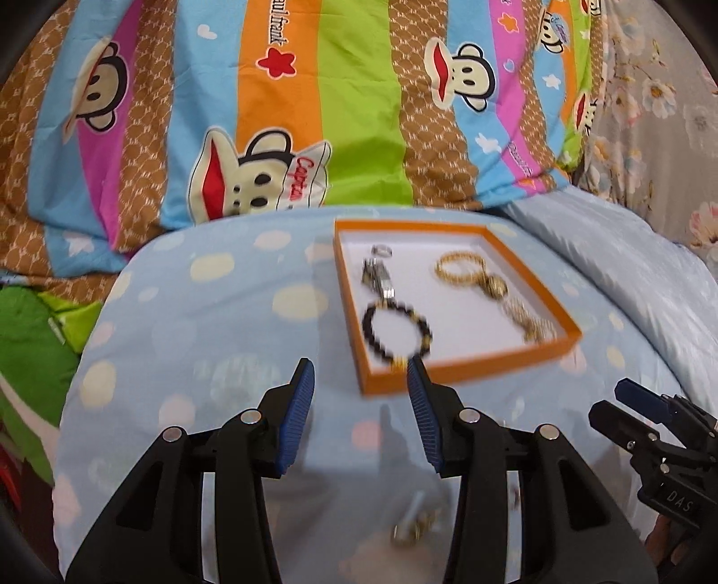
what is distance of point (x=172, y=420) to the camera 137 millimetres
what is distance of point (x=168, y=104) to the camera 278 millimetres
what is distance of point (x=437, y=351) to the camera 209 millimetres
